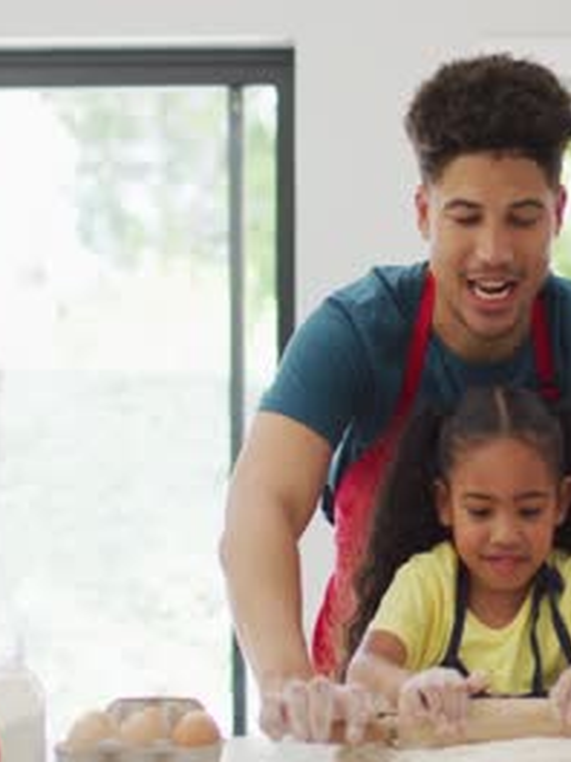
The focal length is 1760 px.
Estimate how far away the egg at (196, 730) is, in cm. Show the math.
Endpoints: (172, 732), (220, 732)
Actual size ≈ 3.7 cm
Apparent size = 220 − 172 = 48 px
Depth = focal length × actual size ÷ apparent size = 1760 × 3.7 ÷ 48 = 135.7 cm
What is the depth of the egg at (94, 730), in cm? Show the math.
Endpoints: (64, 745), (117, 721)
Actual size ≈ 4.5 cm
Apparent size = √((117 − 64)² + (745 − 721)²) = 58 px
Depth = focal length × actual size ÷ apparent size = 1760 × 4.5 ÷ 58 = 136.6 cm
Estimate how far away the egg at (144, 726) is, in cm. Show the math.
Endpoints: (119, 725), (165, 725)
Actual size ≈ 3.5 cm
Apparent size = 165 − 119 = 46 px
Depth = focal length × actual size ÷ apparent size = 1760 × 3.5 ÷ 46 = 133.9 cm
